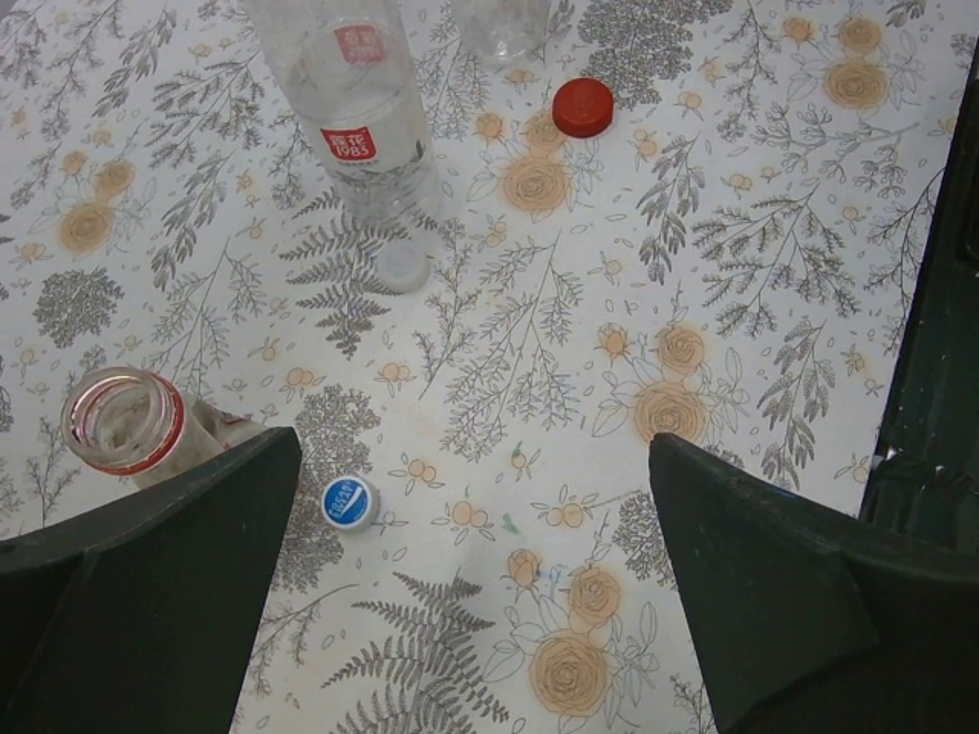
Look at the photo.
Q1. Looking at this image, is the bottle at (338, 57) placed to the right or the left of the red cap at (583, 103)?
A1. Left

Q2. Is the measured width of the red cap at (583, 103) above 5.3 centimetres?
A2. Nope

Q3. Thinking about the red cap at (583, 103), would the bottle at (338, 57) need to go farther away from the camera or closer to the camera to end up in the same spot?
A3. Farther

